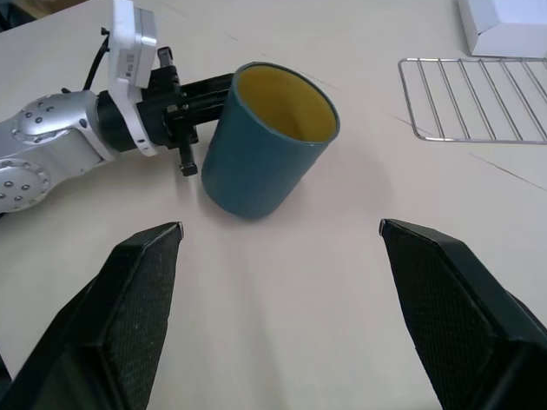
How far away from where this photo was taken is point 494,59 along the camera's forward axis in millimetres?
443

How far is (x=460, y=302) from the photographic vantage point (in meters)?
0.07

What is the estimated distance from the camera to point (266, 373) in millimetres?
233

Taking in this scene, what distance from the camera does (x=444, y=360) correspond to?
0.228 feet

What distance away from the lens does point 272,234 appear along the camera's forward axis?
29.2 centimetres

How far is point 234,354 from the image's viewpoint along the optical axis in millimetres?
241

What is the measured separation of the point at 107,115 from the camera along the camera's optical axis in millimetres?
235

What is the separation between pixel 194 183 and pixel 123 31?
0.469 ft

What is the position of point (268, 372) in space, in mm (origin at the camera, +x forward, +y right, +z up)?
(234, -3, -114)

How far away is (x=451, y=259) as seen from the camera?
2.79 inches

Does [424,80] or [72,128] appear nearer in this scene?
[72,128]

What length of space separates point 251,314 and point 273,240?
64mm

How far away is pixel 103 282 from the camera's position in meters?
0.07

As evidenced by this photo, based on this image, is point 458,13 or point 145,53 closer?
point 145,53

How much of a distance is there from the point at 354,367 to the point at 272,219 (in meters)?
0.13

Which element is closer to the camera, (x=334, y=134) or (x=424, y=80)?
(x=334, y=134)

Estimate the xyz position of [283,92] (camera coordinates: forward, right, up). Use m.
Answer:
(0.254, 0.007, 0.084)

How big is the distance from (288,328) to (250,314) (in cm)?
3.0

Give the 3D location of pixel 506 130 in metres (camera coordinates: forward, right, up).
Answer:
(0.367, 0.250, 0.080)

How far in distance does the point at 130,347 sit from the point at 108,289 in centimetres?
1.2

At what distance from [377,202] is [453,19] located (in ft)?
1.15
